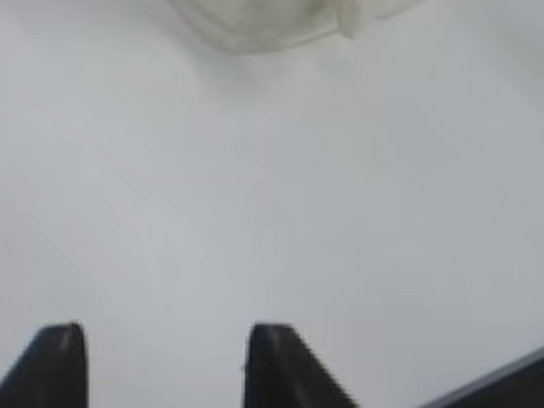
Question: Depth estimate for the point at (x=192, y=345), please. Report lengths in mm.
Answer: 418 millimetres

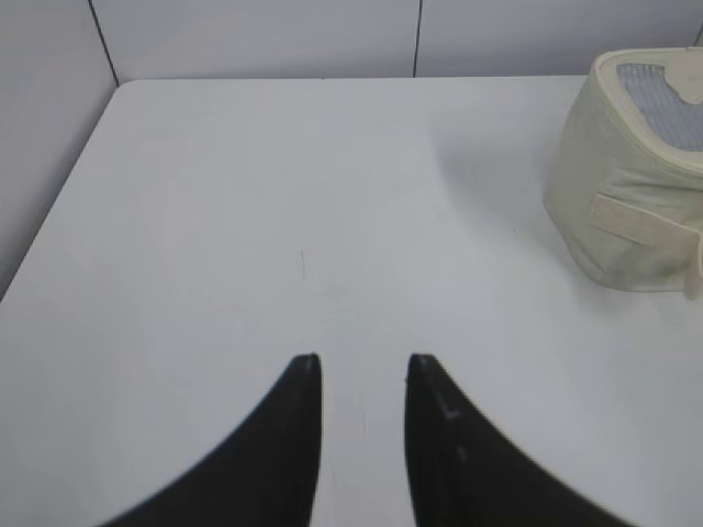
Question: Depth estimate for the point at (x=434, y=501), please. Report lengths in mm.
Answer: 88 millimetres

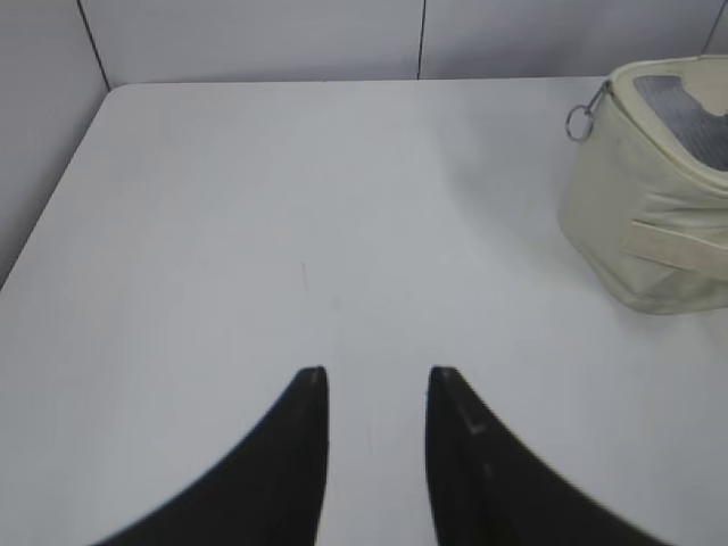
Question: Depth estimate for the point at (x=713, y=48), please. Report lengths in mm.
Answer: 831 millimetres

